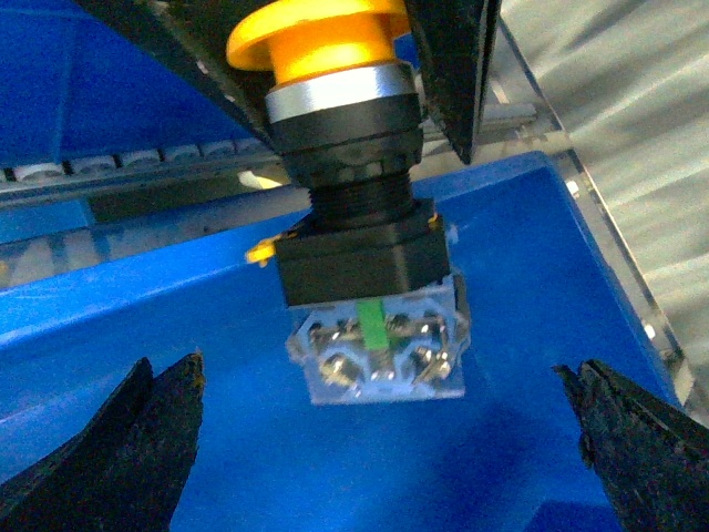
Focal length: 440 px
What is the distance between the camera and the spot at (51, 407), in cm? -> approximately 26 cm
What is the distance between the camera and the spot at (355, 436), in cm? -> approximately 38 cm
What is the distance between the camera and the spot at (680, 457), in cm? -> approximately 7 cm
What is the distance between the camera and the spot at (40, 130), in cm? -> approximately 27 cm
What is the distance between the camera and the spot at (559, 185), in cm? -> approximately 38 cm
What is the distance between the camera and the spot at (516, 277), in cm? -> approximately 41 cm
